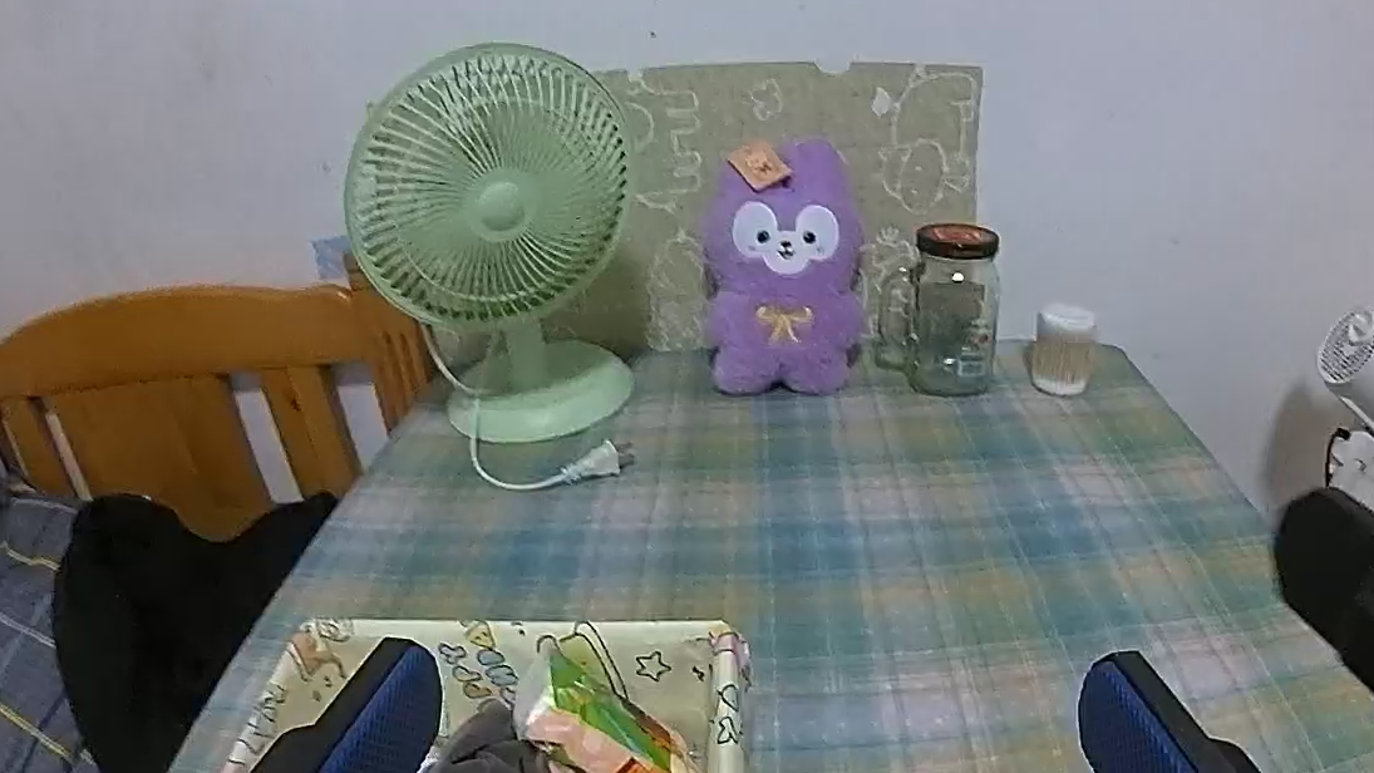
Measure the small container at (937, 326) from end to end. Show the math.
True size: about 15.0 cm
Endpoints: (939, 223), (939, 394)
Size in the image = 394 - 223 = 171 px
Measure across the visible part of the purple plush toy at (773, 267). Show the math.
True size: about 12.7 cm
Endpoints: (711, 268), (856, 266)
Size in the image = sqrt((856 - 711)^2 + (268 - 266)^2) = 145 px
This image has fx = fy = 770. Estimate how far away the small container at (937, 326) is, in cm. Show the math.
Depth = focal length * true size / size in the image = 770 * 15.0 / 171 = 67.5 cm
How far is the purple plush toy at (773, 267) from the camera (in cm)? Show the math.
Depth = focal length * true size / size in the image = 770 * 12.7 / 145 = 67.4 cm
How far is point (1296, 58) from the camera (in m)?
0.608
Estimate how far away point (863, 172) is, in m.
0.694
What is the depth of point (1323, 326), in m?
0.755
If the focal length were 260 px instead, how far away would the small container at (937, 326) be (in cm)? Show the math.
Depth = focal length * true size / size in the image = 260 * 15.0 / 171 = 22.8 cm
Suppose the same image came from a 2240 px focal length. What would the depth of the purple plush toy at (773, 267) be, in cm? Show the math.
Depth = focal length * true size / size in the image = 2240 * 12.7 / 145 = 196.2 cm
